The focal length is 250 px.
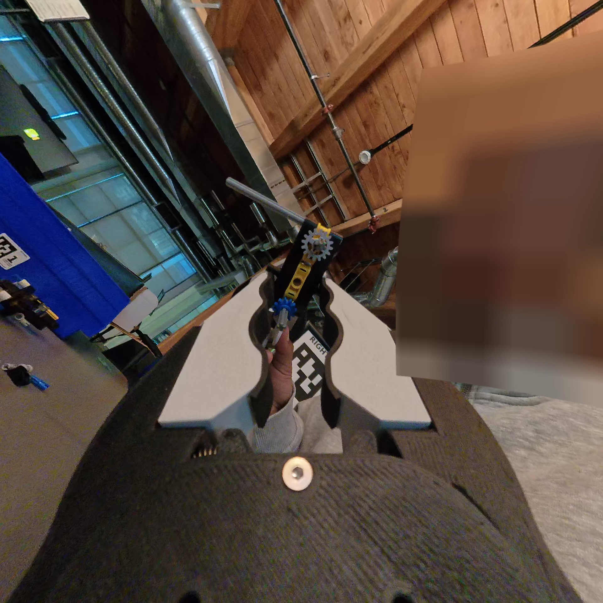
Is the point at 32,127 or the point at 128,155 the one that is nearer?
the point at 32,127

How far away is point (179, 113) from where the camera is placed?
3835 millimetres

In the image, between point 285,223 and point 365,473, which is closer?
point 365,473

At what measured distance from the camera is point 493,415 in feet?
0.757

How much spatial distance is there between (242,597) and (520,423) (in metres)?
0.272

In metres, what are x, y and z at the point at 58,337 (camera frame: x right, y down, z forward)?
(-0.356, 0.053, 0.371)

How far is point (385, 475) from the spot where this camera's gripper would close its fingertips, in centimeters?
11.5

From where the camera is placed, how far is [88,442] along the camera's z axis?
0.708ft

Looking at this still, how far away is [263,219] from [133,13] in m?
3.097

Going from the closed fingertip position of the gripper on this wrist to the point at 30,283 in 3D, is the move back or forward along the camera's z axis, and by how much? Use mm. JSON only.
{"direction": "forward", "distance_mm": 202}

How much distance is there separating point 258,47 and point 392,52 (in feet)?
5.412

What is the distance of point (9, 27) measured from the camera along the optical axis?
14.365ft

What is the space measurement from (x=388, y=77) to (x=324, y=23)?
76.6 cm

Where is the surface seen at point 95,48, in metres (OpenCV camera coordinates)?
(-2.941, -3.603, 3.603)

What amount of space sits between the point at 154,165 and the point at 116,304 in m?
5.068

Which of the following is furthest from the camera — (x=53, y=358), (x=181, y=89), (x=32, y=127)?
(x=32, y=127)

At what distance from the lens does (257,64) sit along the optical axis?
2906 mm

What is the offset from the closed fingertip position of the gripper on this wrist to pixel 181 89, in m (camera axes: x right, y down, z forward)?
(-1.659, -2.911, 3.341)

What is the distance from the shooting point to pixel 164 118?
413.4cm

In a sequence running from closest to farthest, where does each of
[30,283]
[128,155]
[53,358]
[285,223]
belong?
1. [53,358]
2. [30,283]
3. [285,223]
4. [128,155]

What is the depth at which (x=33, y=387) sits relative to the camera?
0.209 meters

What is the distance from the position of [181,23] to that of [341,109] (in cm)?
159.1

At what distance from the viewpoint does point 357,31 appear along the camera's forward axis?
2.119 m

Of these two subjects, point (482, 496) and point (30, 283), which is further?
point (30, 283)

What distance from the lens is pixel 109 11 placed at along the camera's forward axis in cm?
347.1

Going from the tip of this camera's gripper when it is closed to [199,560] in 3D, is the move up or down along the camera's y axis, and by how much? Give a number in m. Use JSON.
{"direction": "down", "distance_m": 0.055}

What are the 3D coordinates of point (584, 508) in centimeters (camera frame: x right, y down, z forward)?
(15.6, 11.4, 13.9)
